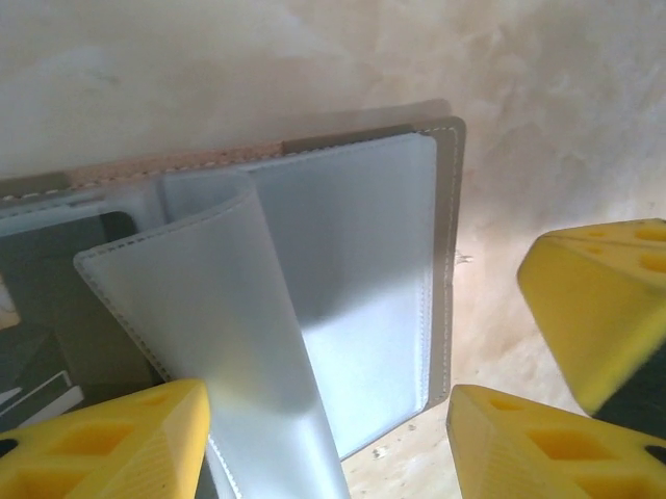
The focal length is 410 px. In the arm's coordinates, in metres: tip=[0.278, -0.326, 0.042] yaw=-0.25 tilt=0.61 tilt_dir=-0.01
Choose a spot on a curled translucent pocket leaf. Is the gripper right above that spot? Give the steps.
Curled translucent pocket leaf: pixel (209, 313)
Spot straight below the gripper: (299, 372)
Gap right in the image ≈ -0.021 m
Gap up in the image ≈ 0.022 m
Image right, in the arm's axes = (cos(yaw), sin(yaw)) = (cos(-0.25), sin(-0.25)) = (0.969, -0.247)
Image up, in the arm's axes = (-sin(yaw), cos(yaw)) = (0.247, 0.969)
Move = gap right × image right + gap up × image up = -0.021 × (0.969, -0.247) + 0.022 × (0.247, 0.969) = (-0.015, 0.027) m
Target = tip + move = (0.278, -0.326) + (-0.015, 0.027) = (0.263, -0.299) m
Length of the move = √((-0.015)² + 0.027²) = 0.031 m
Lined up (within 0.02 m)? 0.031 ≥ 0.02, so no
